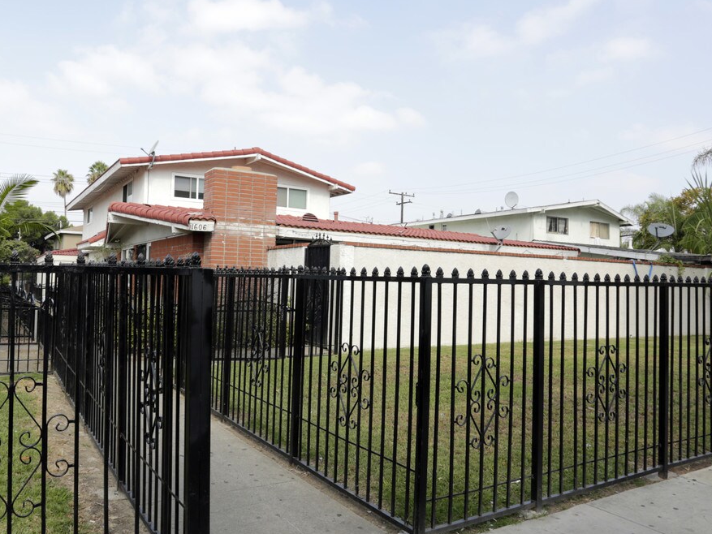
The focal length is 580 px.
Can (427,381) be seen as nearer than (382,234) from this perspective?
Yes

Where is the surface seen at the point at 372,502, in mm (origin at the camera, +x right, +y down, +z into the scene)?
(119, 1709, 4174)

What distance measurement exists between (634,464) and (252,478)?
3232 millimetres

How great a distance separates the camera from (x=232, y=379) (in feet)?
22.1

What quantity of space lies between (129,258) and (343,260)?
7.92 meters

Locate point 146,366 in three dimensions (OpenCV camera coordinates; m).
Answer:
(-1.22, 0.58, 3.44)

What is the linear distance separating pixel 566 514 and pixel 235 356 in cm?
387

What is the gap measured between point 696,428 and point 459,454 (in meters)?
2.17

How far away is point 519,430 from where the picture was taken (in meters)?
6.39

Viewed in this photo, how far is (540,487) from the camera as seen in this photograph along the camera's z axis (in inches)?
162

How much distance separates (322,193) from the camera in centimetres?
2426

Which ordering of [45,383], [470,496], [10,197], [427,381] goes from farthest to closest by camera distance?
[10,197], [470,496], [427,381], [45,383]

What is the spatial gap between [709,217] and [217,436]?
14598mm

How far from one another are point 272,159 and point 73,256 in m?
9.16

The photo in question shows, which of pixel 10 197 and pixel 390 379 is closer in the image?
pixel 390 379

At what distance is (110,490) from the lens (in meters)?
4.62

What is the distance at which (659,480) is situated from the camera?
4.80 m

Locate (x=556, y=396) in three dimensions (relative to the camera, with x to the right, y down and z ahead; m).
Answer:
(2.91, 1.88, 8.27)

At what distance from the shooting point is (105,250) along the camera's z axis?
18206mm

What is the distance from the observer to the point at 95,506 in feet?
13.8

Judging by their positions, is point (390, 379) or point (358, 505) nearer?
point (358, 505)

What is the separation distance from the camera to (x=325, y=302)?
16.2 ft

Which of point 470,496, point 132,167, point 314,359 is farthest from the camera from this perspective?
point 132,167
